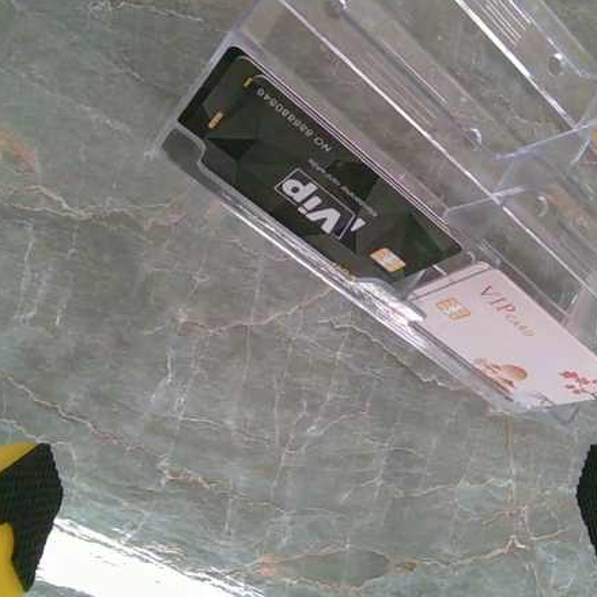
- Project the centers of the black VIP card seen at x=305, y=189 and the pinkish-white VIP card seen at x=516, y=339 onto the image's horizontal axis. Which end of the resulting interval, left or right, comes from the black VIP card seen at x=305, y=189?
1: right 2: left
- 2: left
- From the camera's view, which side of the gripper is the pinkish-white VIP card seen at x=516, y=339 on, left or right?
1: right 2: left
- 1: right
